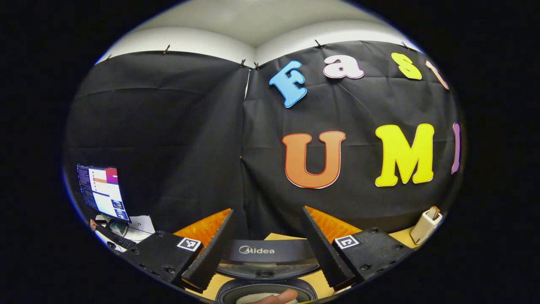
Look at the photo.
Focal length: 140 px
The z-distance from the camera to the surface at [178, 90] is 54 cm.
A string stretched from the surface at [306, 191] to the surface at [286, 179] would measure 12 cm.
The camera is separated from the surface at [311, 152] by 58 cm.
